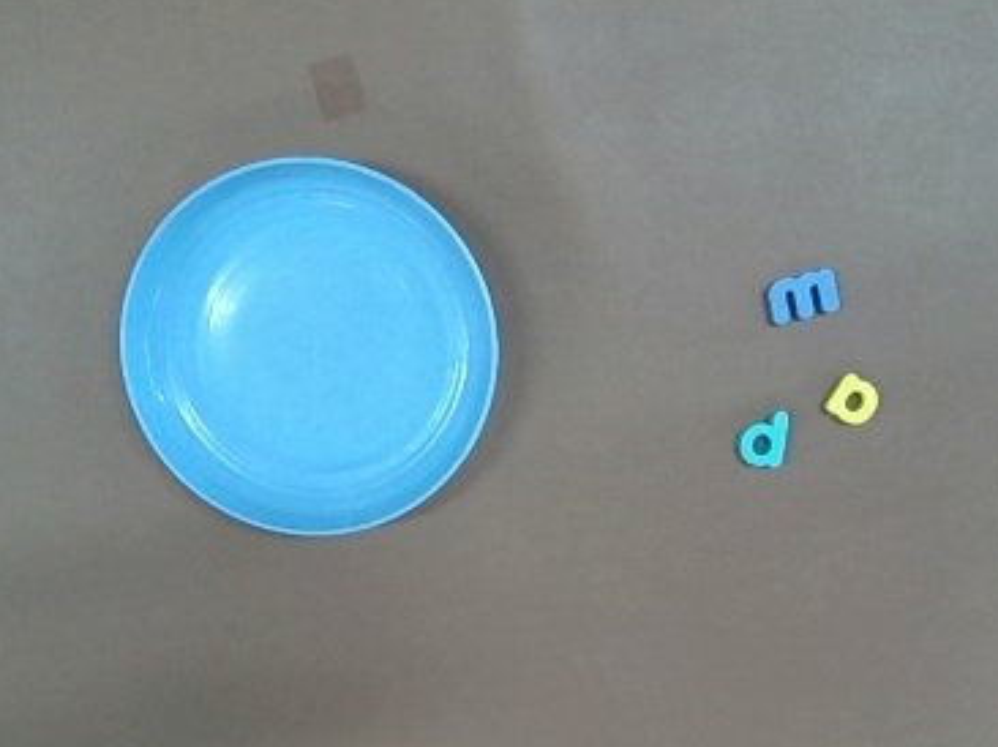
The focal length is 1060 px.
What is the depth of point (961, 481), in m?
0.596
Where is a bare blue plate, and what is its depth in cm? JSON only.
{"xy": [306, 342], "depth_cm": 56.8}
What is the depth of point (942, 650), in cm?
61.5
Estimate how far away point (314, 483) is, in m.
0.579
